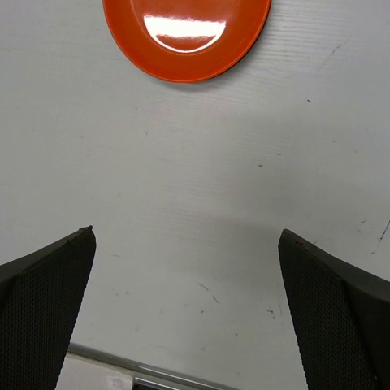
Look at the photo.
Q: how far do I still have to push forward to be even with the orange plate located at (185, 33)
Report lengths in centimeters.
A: 23.1
